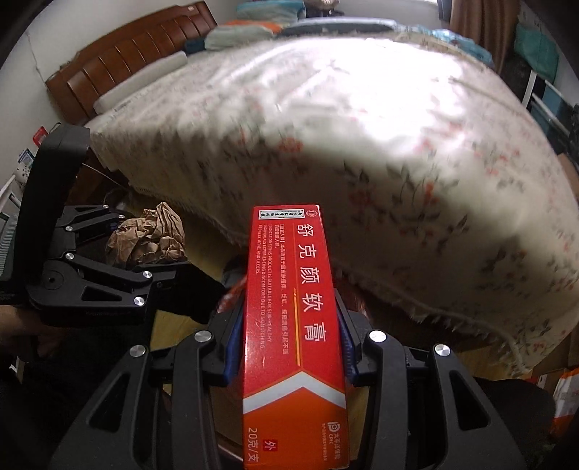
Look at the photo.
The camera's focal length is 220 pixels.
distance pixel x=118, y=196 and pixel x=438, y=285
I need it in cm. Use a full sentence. The vector from pixel x=118, y=196 to pixel x=438, y=285 has a length of 156.8 centimetres.
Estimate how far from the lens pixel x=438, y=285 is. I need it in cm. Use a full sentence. The z-distance from the camera to pixel x=438, y=285 is 22.4 centimetres.
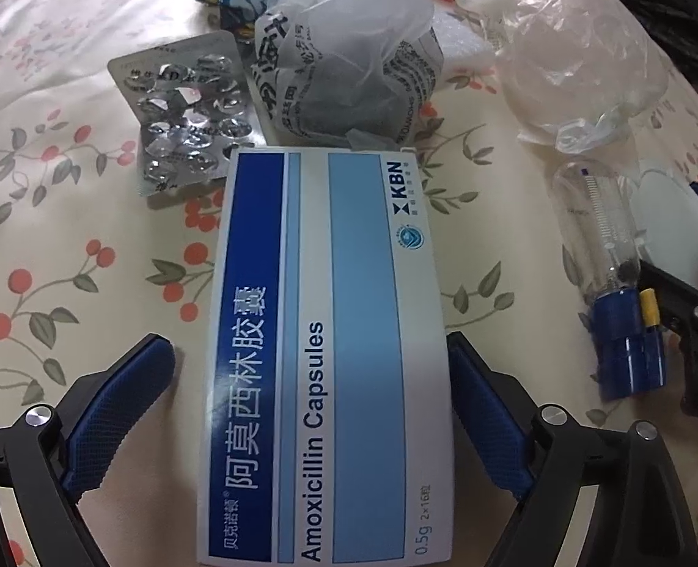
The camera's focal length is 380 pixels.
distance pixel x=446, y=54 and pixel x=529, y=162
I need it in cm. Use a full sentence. The vector from pixel x=446, y=54 to pixel x=529, y=162 has a length of 6.9 centimetres.
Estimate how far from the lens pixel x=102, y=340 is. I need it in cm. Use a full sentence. The z-distance from the camera to pixel x=102, y=340 is 10.9 centimetres.
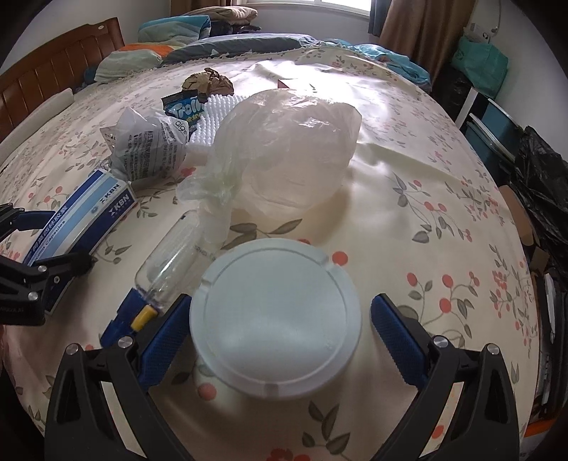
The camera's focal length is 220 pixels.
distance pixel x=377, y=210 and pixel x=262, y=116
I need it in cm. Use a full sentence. The vector from pixel x=377, y=210 to pixel x=262, y=116 has a length of 11.4 centimetres.
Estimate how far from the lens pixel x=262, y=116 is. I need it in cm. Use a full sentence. The z-distance from the camera to pixel x=262, y=116 is 9.6 centimetres.
